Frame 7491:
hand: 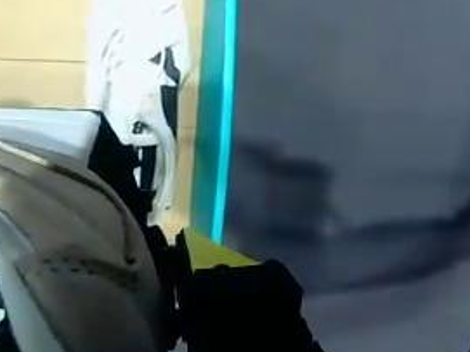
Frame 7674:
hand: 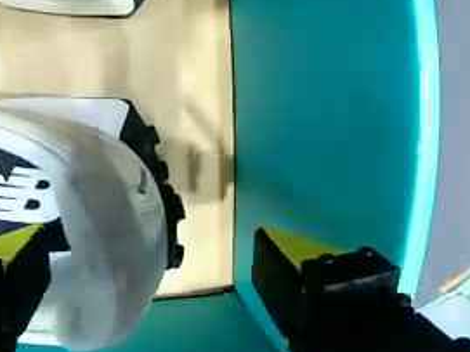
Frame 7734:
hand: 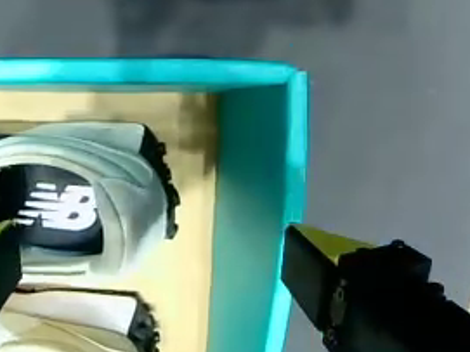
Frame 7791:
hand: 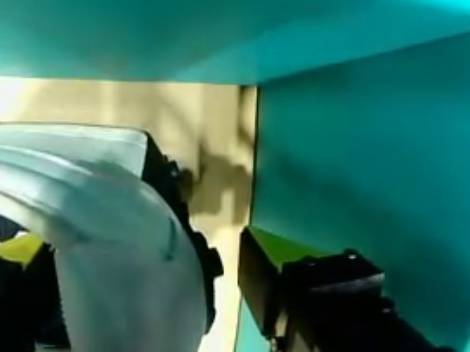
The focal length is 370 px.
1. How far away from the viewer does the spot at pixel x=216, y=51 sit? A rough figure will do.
approx. 4 inches
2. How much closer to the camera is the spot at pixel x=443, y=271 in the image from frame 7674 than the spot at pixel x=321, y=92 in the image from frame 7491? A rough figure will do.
5 inches
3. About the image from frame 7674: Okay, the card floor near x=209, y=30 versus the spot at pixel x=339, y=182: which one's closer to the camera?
the spot at pixel x=339, y=182
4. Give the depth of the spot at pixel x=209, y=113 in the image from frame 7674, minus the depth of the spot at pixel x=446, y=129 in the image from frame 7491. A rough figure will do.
-12 inches
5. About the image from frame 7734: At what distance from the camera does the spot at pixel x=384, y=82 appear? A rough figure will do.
approx. 12 inches
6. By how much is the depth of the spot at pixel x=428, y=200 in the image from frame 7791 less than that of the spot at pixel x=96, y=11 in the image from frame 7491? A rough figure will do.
9 inches
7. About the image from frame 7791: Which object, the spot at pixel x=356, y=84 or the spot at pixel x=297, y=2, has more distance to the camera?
the spot at pixel x=356, y=84
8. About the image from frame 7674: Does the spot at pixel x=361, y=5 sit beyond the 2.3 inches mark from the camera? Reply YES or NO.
YES
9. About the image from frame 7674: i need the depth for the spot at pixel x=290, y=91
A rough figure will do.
approx. 6 inches
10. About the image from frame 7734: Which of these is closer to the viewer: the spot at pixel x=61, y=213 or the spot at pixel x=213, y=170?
the spot at pixel x=61, y=213
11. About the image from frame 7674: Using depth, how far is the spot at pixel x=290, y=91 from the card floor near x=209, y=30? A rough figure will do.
approx. 3 inches
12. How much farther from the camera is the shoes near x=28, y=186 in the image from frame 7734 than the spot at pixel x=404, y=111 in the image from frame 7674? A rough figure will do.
5 inches
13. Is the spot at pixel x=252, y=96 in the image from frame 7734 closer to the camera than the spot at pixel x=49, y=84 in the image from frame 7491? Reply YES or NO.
YES
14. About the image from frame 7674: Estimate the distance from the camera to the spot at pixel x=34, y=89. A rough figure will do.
approx. 7 inches
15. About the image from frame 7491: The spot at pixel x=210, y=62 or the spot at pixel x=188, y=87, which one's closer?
the spot at pixel x=210, y=62
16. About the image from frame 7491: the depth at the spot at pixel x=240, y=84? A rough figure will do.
approx. 16 inches
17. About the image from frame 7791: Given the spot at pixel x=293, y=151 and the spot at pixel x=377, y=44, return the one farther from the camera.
the spot at pixel x=293, y=151
